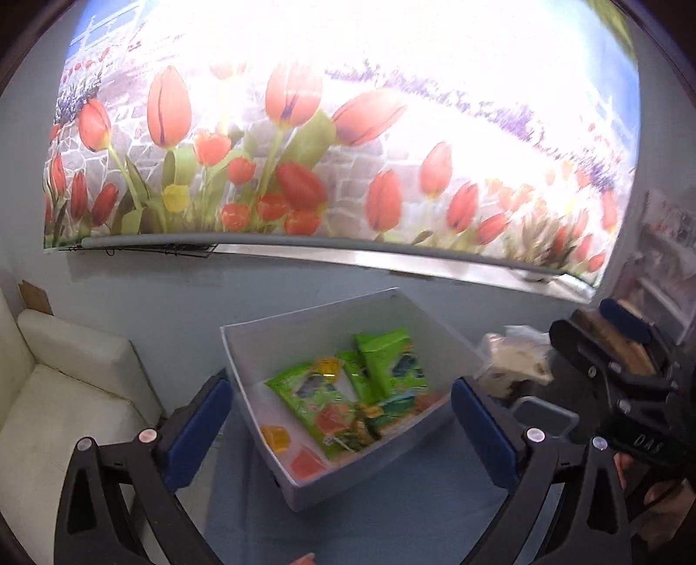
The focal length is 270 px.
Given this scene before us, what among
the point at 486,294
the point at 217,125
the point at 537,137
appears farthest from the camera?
the point at 486,294

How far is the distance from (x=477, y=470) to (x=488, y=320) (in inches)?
14.36

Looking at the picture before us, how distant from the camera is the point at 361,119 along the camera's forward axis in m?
0.319

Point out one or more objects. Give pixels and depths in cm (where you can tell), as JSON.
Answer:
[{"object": "white sofa", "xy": [52, 399]}, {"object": "white box", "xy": [440, 332], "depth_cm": 38.2}]

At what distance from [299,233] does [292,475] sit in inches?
13.48

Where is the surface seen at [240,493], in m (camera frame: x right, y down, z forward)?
(-0.119, 0.223, 0.232)

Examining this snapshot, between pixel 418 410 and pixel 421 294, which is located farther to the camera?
pixel 421 294

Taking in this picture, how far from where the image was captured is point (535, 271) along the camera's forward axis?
521mm

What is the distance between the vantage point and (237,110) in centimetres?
28.7

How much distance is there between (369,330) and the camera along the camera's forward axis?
1.481ft

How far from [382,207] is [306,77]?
0.781 ft

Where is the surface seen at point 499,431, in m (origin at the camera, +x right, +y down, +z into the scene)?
(0.050, 0.043, 0.069)

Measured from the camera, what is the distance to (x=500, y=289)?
52.0 cm

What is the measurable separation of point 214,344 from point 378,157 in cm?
50.7

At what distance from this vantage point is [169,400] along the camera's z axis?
677mm

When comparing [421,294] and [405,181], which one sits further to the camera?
[421,294]

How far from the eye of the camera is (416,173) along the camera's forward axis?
37.4 centimetres

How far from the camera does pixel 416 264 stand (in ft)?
1.712
